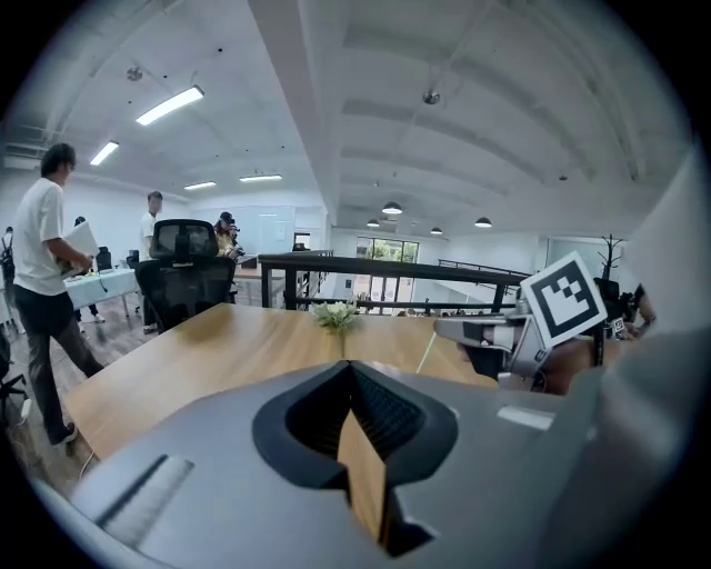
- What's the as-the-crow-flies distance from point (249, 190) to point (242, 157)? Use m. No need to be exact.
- Roughly 1.15 m.
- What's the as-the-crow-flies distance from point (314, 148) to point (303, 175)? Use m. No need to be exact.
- Roughly 3.48 m.
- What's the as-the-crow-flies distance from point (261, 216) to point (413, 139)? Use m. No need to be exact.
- Roughly 4.77 m.
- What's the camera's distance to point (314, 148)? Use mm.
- Roughly 1598 mm.
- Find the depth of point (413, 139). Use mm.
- Roughly 2800 mm.
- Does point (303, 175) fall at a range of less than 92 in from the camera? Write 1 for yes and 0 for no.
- 0
